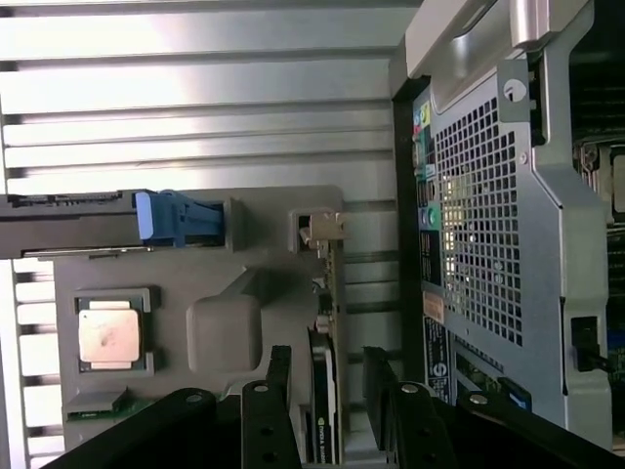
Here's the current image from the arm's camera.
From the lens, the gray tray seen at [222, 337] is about 15.3 centimeters away.
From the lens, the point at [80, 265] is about 28.5 centimeters away.
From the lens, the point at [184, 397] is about 9.7 centimeters away.
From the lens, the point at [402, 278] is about 28.7 centimeters away.
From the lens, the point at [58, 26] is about 28.9 centimeters away.
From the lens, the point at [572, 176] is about 14.4 centimeters away.
